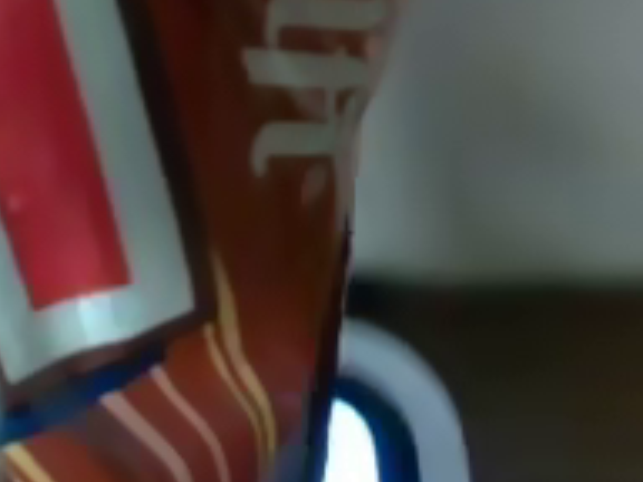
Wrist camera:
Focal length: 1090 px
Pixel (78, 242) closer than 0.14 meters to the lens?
yes
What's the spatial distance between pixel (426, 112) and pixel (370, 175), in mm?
approximately 23 millimeters
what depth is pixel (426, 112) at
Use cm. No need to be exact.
approximately 24 centimeters
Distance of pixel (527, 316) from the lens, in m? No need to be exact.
approximately 0.29 meters
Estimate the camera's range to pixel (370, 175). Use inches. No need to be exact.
approximately 10 inches
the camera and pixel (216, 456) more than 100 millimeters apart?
no
